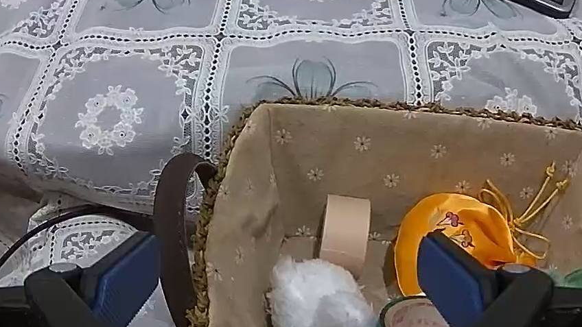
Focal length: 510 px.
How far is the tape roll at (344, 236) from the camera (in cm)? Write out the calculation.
Real size ≈ 2.6 cm
Edge pixels: (321, 231), (368, 238)
Size in pixels = sqrt((368 - 321)^2 + (238 - 231)^2) = 48 px
Depth = focal length * real size / size in pixels = 510 * 2.6 / 48 = 27.6 cm
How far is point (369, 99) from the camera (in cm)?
29.4
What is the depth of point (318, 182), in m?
0.300
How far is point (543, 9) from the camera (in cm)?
34.8
